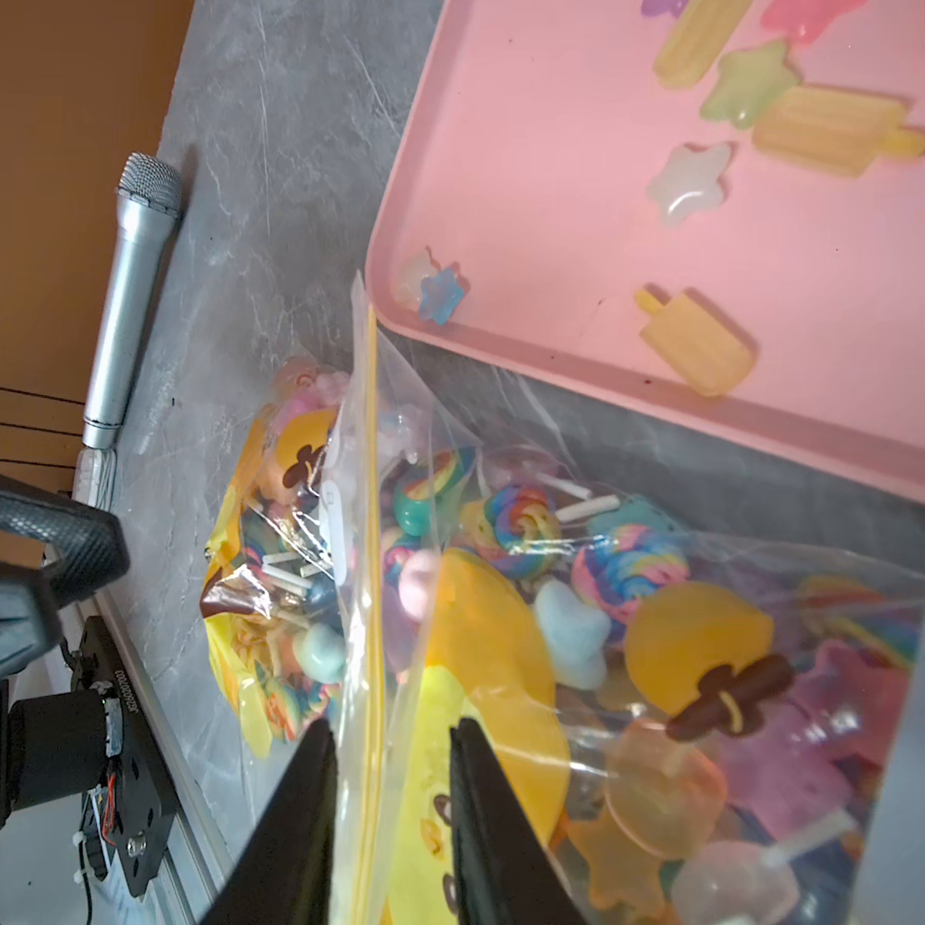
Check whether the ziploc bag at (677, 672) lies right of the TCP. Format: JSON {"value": true}
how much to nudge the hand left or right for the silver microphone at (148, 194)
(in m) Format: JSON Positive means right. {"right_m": -0.193}
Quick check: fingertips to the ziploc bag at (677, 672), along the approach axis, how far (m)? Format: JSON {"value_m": 0.013}
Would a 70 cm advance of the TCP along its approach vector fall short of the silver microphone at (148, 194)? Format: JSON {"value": false}
